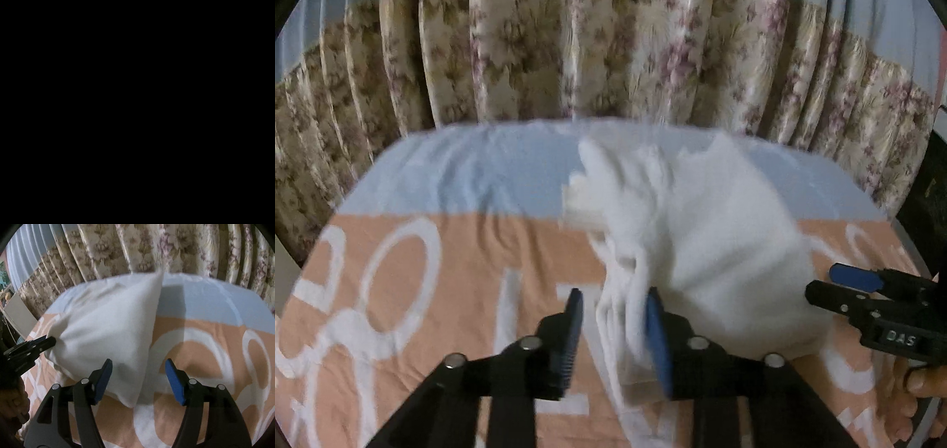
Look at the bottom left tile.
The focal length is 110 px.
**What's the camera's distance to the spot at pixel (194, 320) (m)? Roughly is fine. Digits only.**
0.19

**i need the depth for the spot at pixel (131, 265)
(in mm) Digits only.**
516

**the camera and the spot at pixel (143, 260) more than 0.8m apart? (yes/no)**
no

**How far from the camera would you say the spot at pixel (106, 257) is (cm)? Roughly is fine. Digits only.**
51

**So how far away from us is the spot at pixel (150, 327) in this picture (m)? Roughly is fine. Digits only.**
0.16

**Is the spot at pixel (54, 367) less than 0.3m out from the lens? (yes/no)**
yes

